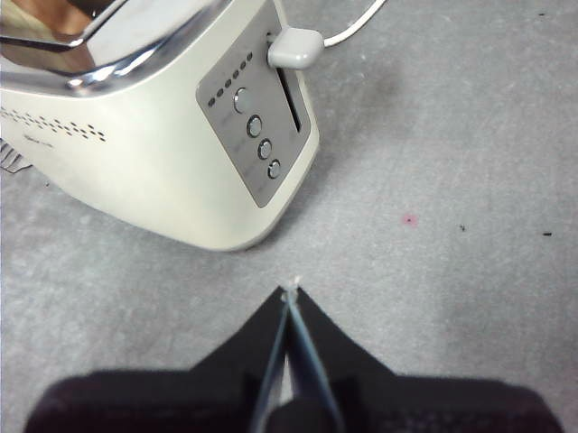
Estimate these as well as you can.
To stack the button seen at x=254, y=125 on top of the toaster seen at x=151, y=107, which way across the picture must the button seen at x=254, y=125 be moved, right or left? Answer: left
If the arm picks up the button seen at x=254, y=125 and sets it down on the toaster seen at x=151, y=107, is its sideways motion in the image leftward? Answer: yes
